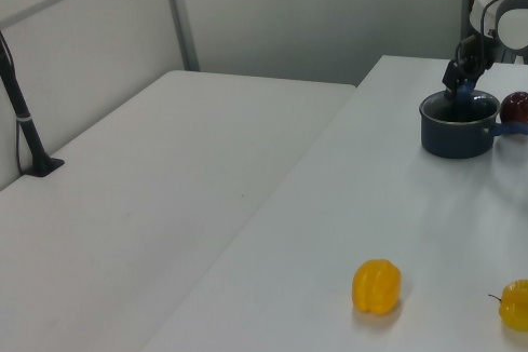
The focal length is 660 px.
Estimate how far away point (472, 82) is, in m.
1.421
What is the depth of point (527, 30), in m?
1.079
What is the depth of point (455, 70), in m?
1.301
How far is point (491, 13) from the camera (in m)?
1.204
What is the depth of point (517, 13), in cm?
107.8
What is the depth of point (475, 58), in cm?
131.1
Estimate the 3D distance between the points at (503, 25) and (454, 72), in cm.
21.4
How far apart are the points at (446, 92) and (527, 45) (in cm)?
29.2
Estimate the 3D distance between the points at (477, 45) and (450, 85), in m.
0.097
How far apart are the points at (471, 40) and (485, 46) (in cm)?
3.1
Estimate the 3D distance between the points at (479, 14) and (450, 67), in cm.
12.0
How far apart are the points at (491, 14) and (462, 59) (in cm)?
12.1
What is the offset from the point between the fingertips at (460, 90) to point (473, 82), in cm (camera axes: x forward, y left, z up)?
1.0, -3.0, 1.8
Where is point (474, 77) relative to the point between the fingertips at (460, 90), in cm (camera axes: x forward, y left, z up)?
0.0, -3.0, 2.8
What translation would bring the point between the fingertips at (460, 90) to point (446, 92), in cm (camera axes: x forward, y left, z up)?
-3.5, 3.5, -1.2
